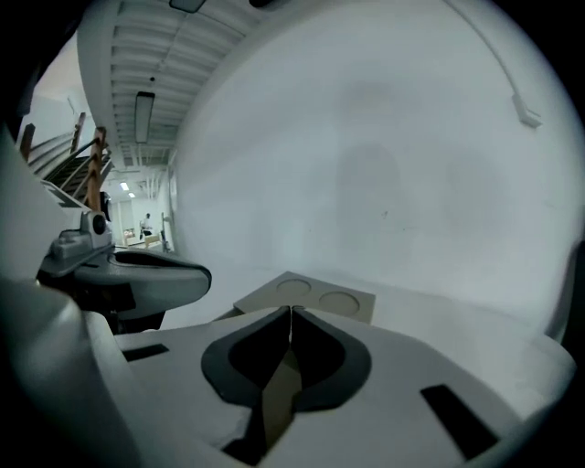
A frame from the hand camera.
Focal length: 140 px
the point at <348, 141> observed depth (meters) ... 0.358
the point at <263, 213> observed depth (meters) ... 0.622
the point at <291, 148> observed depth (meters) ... 0.481
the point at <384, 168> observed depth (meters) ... 0.318
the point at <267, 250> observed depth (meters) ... 0.643
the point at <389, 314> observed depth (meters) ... 0.252
